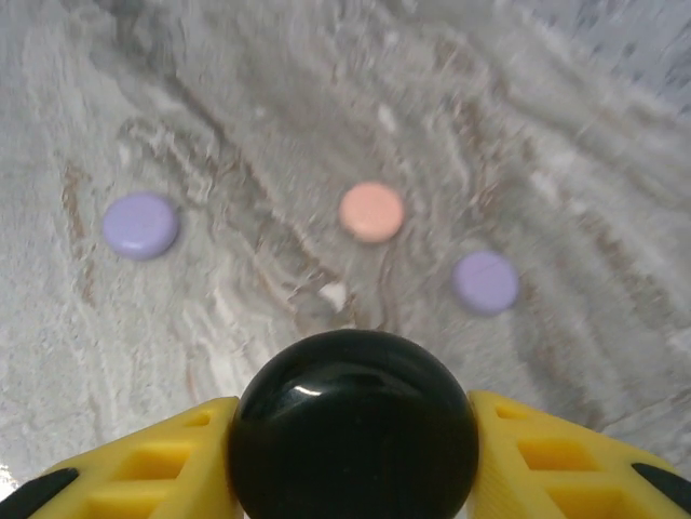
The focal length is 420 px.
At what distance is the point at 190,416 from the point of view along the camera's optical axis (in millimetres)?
81

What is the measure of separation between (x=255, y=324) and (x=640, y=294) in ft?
1.02

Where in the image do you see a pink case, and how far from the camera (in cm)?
(373, 211), 32.0 cm

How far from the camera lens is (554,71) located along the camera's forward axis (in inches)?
17.73

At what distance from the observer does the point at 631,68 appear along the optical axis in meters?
0.47

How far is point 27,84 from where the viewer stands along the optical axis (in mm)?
348

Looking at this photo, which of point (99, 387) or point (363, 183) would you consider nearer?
point (99, 387)

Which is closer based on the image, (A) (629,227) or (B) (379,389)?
(B) (379,389)

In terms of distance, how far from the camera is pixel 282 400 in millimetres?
73

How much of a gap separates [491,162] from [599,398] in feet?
0.69

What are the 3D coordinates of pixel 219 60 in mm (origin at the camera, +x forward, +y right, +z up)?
(389, -118, 185)

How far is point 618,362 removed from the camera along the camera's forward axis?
31.5cm

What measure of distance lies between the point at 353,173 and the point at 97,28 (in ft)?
0.90

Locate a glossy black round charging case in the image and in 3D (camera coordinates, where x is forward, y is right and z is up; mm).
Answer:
[354,422], at (72, 1, -28)

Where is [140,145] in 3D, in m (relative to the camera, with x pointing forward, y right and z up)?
(0.338, -0.166, 0.092)

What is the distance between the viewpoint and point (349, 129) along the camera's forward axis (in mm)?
375

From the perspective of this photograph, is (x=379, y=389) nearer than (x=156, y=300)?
Yes

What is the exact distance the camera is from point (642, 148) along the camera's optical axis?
0.42m

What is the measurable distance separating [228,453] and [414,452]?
1.23 inches
